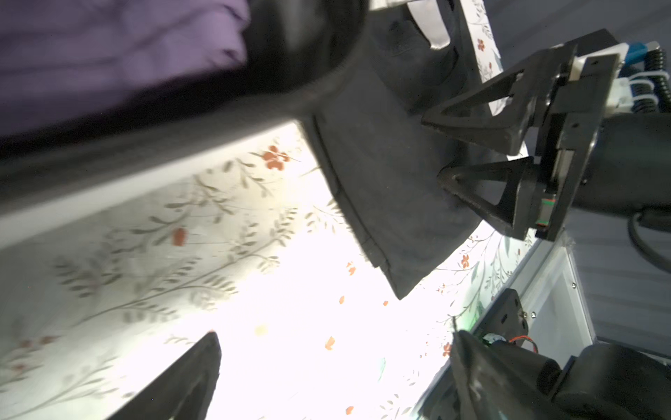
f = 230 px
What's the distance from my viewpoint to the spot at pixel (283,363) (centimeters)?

about 17.2 centimeters

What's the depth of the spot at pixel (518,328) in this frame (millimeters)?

about 312 millimeters

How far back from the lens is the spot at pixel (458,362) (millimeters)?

about 89 millimeters

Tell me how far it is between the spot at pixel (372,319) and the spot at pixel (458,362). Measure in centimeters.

about 12.8 centimeters

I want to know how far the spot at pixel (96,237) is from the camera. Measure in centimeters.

about 12.9 centimeters

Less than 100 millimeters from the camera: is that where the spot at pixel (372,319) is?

no

